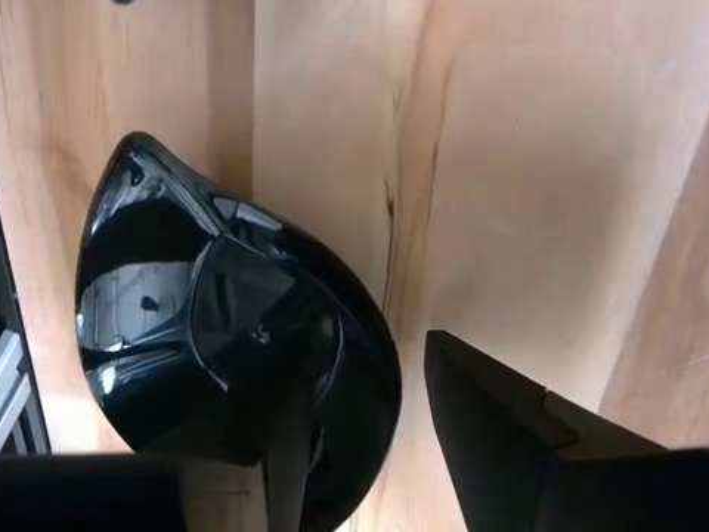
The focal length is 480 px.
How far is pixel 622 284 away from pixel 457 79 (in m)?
0.052

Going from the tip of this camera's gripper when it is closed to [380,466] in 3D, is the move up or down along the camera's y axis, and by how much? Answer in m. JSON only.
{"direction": "down", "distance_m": 0.026}

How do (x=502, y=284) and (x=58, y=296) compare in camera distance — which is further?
(x=58, y=296)

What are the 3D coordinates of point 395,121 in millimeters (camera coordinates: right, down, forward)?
(8, -30, 100)

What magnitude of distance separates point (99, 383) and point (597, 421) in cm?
10.2

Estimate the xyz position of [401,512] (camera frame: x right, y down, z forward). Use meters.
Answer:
(0.013, 0.071, 0.138)

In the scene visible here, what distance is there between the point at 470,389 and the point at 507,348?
0.109 feet

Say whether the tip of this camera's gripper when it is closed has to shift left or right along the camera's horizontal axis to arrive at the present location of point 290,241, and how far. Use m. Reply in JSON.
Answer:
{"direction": "left", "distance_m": 0.019}

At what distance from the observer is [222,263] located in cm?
9.8

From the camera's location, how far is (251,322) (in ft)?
0.329

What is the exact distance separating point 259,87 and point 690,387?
4.37 inches

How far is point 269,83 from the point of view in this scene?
4.17 inches

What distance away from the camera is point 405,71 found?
0.096 metres

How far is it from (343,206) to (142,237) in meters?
0.044

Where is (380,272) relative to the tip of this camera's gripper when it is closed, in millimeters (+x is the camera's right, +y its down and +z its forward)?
(0, -17, 4)

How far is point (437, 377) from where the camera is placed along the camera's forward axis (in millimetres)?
96

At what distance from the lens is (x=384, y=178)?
0.105m

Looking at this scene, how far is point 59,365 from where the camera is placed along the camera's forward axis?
0.548 feet

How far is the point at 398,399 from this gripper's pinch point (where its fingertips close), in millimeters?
12

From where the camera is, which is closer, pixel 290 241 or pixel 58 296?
pixel 290 241

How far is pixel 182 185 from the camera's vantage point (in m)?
0.096

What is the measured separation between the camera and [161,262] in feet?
0.329

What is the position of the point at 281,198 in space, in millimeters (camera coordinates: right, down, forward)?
(-18, -16, 115)
